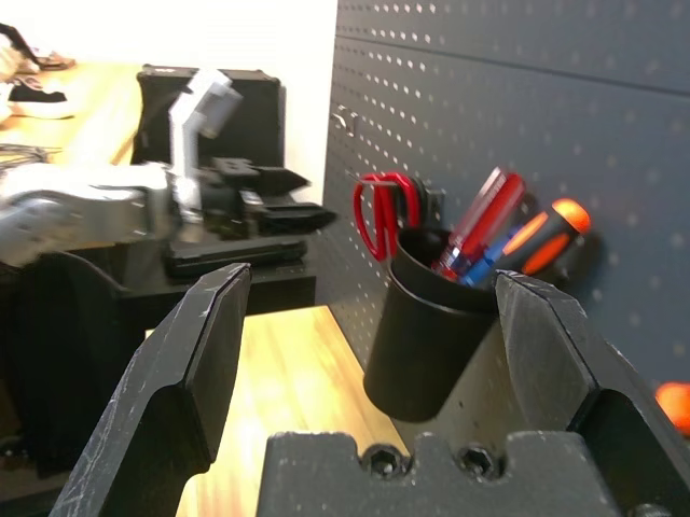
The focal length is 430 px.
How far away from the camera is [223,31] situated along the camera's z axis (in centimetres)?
175.2

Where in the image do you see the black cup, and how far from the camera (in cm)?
(431, 322), 24.5 cm

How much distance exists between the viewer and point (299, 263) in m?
1.072

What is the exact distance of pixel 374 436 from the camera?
513 millimetres

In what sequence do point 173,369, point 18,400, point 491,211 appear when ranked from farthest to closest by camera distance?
point 18,400 > point 491,211 > point 173,369

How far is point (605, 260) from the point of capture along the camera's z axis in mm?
241

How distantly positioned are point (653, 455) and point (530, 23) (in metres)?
0.286

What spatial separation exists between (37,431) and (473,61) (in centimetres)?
110.5

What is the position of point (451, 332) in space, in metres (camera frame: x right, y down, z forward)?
(0.065, 0.042, 0.245)

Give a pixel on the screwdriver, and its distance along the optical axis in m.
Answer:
(487,215), 0.276 m

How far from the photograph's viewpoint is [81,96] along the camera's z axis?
148.4 cm

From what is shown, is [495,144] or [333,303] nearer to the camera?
[495,144]

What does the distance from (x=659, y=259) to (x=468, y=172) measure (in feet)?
0.526

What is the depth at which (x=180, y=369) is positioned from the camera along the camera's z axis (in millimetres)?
80

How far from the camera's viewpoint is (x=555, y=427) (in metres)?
0.087

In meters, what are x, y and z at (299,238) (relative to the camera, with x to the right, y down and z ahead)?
(-0.094, -0.049, 1.059)

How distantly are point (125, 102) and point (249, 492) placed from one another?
143.1 cm

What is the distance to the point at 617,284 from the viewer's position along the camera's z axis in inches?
9.26

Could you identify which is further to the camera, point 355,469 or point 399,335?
point 399,335
